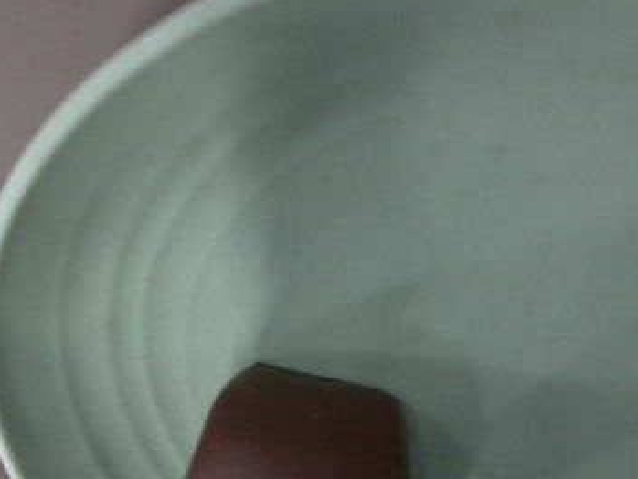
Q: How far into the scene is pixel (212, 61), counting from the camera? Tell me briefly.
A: 103 millimeters, roughly.
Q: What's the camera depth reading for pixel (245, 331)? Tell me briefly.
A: 153 millimeters from the camera.
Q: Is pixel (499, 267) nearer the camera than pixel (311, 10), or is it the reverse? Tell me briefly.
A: Pixel (311, 10), I think.
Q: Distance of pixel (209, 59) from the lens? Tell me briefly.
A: 102 millimeters or so.
